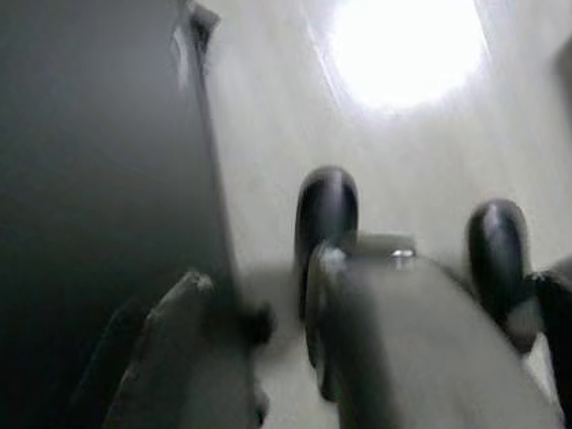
Point (393, 56) lies at roughly 600 millimetres from the camera.
Point (292, 224) lies at roughly 615 millimetres from the camera.
Point (549, 185) lies at roughly 616 millimetres from the camera.
Point (176, 302) lies at roughly 94 millimetres from the camera.
Point (464, 238) lies at roughly 620 millimetres from the camera.
Point (385, 44) lies at roughly 599 millimetres from the camera.
Along the camera's viewing axis, point (164, 320) is 89 millimetres out.
The actual distance between point (464, 238) and point (164, 320) is close to 576 millimetres.
